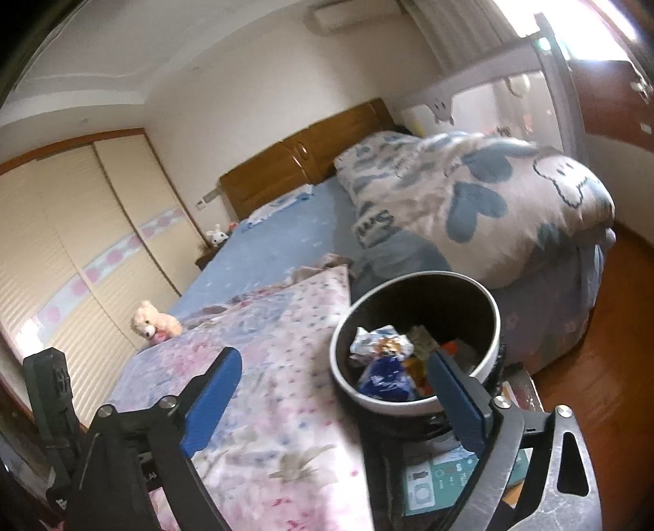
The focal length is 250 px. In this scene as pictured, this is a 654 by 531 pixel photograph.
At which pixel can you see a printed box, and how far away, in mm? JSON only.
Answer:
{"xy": [433, 486], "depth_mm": 273}

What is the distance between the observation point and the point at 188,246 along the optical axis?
7.779ft

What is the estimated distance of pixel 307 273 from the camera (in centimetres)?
63.7

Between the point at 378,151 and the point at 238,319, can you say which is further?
the point at 378,151

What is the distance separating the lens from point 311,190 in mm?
2061

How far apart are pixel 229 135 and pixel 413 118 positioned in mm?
1758

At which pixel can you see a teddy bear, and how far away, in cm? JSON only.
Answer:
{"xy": [153, 324], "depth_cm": 69.2}

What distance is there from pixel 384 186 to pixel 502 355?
77.4 cm

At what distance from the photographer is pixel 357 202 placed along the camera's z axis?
0.902m

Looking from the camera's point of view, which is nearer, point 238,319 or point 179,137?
point 238,319

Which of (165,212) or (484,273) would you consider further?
(165,212)

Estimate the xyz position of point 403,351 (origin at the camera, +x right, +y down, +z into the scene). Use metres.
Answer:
(0.089, 0.089, 0.297)

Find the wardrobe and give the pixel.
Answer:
(61,244)

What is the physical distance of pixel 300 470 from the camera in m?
0.193

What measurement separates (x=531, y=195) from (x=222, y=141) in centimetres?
265.9

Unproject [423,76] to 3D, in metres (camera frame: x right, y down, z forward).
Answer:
(0.878, -1.970, 1.707)

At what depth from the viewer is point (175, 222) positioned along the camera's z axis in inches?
89.36

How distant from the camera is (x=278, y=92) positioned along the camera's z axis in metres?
1.881

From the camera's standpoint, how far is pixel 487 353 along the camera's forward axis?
0.635 feet

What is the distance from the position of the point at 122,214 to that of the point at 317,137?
1.930 metres

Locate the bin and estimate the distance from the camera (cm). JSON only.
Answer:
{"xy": [379, 402], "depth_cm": 20.9}
